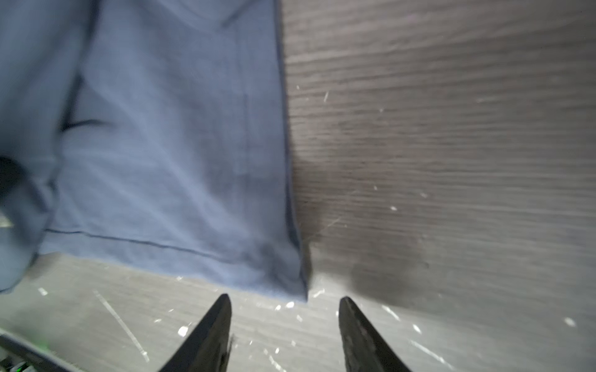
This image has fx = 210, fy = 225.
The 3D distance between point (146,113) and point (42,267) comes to 25.2 centimetres.
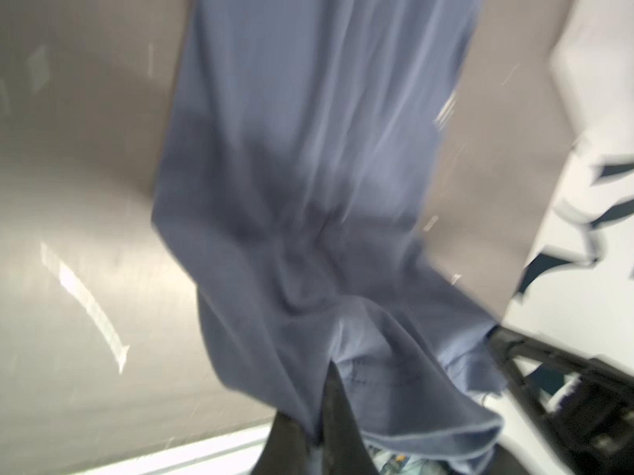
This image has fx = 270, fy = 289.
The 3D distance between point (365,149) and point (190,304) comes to 15.8 centimetres.
